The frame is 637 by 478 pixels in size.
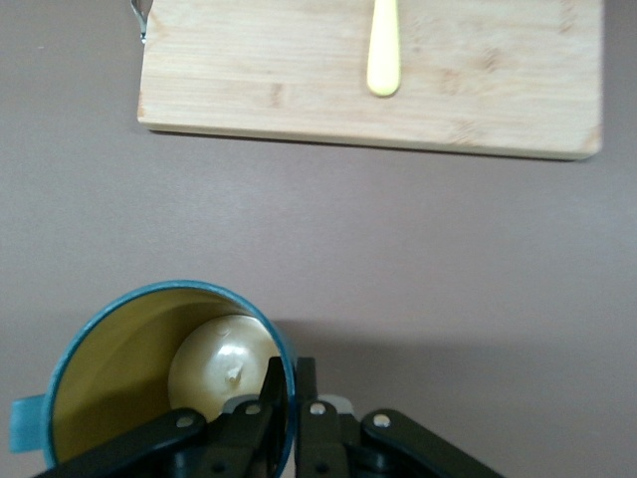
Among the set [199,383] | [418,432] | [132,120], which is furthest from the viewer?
[132,120]

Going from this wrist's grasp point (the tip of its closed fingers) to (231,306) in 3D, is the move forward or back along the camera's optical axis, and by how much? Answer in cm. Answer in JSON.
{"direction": "forward", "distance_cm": 3.3}

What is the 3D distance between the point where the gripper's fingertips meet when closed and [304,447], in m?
0.07

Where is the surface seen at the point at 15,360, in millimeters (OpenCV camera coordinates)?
(-222, 88, 278)

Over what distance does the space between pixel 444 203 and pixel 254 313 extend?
195mm

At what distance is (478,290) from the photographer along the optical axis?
0.28 metres

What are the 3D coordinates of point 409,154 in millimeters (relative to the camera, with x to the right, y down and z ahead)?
(66, -64, 289)

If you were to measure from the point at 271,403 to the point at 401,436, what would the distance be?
0.04 m

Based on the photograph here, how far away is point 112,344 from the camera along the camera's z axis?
0.16m

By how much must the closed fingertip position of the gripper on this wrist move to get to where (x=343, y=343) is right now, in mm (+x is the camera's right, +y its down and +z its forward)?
(27, 14, 114)

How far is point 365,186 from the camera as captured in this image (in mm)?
287

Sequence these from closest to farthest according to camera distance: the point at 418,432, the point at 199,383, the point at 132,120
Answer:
the point at 418,432, the point at 199,383, the point at 132,120

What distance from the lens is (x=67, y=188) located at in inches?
11.36

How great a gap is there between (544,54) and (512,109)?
5.0 cm

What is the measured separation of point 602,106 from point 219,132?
0.29 m

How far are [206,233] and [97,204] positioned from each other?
8.6 centimetres

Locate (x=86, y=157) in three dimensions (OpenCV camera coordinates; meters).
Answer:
(-0.179, -0.063, 0.291)

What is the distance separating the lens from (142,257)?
0.28m

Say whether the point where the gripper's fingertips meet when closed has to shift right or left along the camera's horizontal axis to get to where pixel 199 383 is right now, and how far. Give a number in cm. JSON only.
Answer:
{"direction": "left", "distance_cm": 5.6}

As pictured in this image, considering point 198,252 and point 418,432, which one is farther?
point 198,252

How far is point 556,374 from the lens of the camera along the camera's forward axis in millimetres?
274

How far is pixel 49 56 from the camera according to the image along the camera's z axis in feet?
0.97

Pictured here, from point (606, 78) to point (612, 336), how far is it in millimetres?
195

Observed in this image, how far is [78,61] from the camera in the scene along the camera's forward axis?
297 mm

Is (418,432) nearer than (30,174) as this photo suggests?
Yes

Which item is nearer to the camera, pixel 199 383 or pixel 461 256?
pixel 199 383

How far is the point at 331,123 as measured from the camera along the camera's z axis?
276mm
